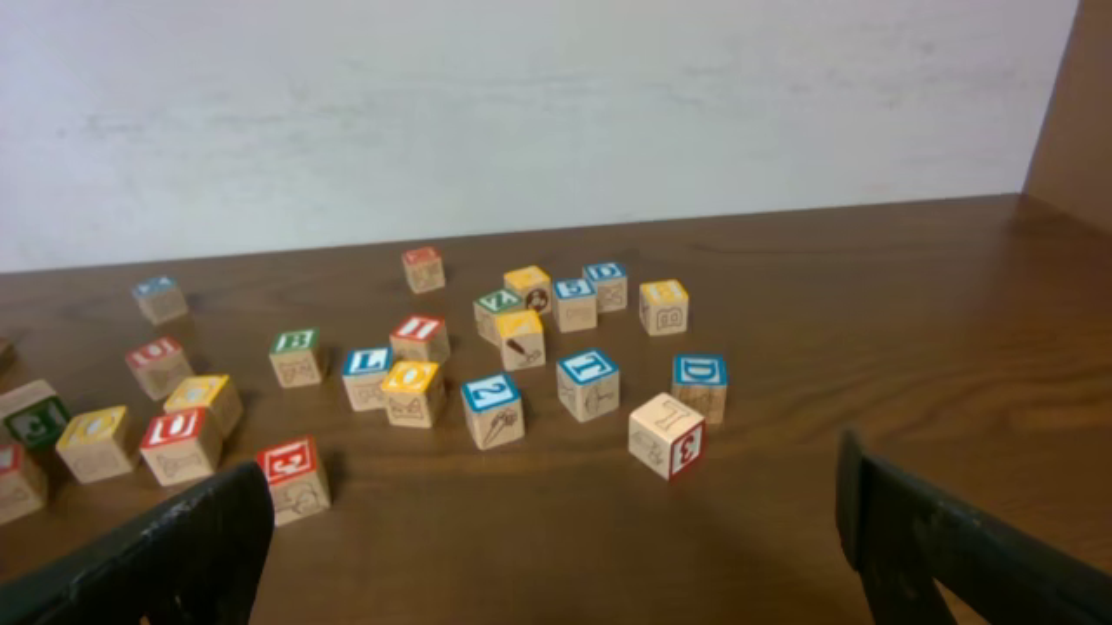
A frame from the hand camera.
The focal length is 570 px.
- the blue-faced cube near (588, 384) - width (centimetres): 4.1
- range the yellow block near (91, 427) to the blue-faced cube near (588, 384) (centimetres): 29.6
